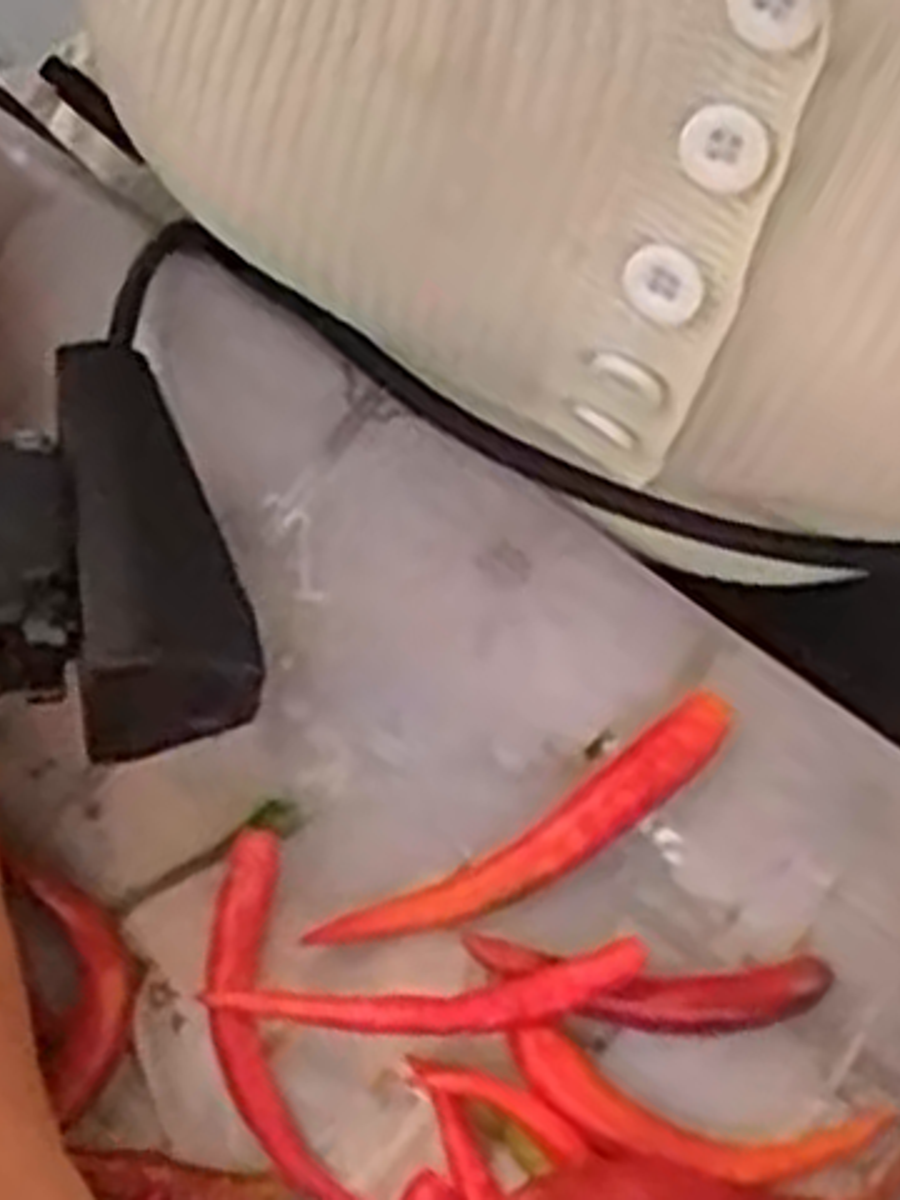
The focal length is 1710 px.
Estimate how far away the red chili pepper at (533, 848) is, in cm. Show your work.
Edges: (320, 945), (719, 694)
Actual size ≈ 8.8 cm
Apparent size = √((719 - 320)² + (945 - 694)²) = 471 px
Distance from the camera = focal length · actual size / apparent size = 1710 · 8.8 / 471 = 31.9 cm
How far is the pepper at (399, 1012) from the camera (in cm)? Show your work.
Edges: (211, 1009), (646, 955)
Actual size ≈ 7.9 cm
Apparent size = √((646 - 211)² + (1009 - 955)²) = 438 px
Distance from the camera = focal length · actual size / apparent size = 1710 · 7.9 / 438 = 30.8 cm
